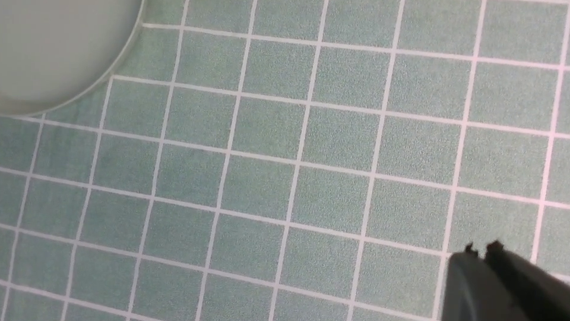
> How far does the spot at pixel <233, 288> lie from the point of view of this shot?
351 mm
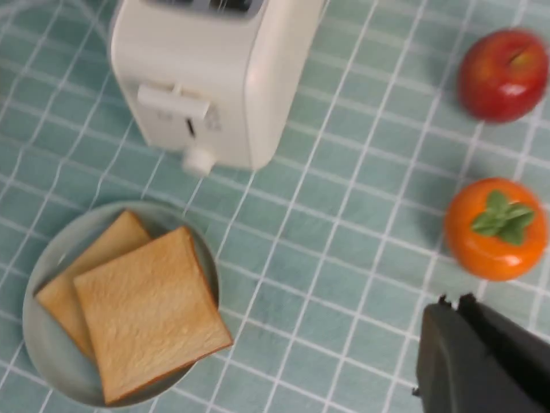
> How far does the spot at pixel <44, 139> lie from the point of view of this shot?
562 mm
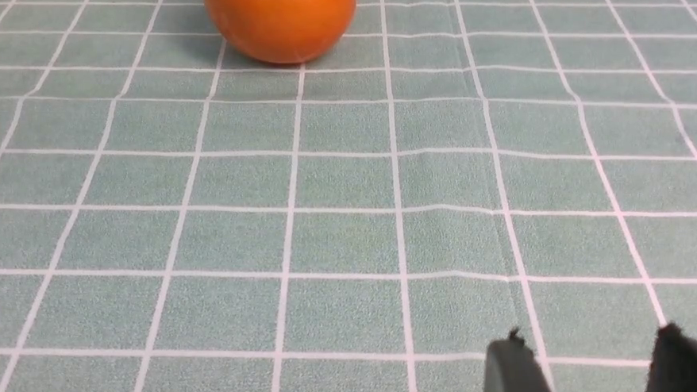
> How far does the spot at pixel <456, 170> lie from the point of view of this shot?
343 mm
